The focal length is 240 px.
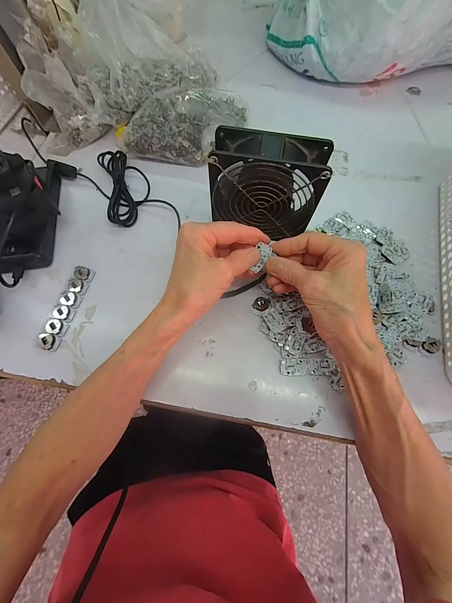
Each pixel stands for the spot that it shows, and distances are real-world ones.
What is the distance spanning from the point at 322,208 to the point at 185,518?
1.575 ft

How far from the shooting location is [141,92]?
352 mm

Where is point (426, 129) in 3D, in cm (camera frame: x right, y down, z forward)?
(34.4, -29.5, 41.2)

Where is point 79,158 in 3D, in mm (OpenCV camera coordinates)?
(-234, -229, 384)

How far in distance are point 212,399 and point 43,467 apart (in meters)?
0.155

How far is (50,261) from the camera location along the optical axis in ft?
1.027

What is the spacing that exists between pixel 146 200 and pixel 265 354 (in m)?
0.270

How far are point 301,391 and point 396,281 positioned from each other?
7.03 inches

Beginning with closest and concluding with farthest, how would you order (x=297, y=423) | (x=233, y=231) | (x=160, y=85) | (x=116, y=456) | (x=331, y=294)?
(x=331, y=294), (x=233, y=231), (x=297, y=423), (x=160, y=85), (x=116, y=456)

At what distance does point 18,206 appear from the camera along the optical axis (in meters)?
0.275

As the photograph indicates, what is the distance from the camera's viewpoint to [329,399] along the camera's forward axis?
0.258m

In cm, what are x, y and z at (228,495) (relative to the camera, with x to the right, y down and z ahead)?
(0.4, 29.1, 36.1)

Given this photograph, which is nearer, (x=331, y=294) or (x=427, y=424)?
(x=331, y=294)

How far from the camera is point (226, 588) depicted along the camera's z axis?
29.1 cm

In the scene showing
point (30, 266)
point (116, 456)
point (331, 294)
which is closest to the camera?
point (331, 294)

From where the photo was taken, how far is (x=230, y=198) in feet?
0.884

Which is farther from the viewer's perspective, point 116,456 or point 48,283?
point 116,456

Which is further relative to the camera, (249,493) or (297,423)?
(249,493)

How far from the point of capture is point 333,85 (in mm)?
449

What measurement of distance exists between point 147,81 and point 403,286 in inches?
17.49

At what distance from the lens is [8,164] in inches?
10.62

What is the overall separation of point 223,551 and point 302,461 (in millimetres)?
732

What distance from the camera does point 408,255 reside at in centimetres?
31.7
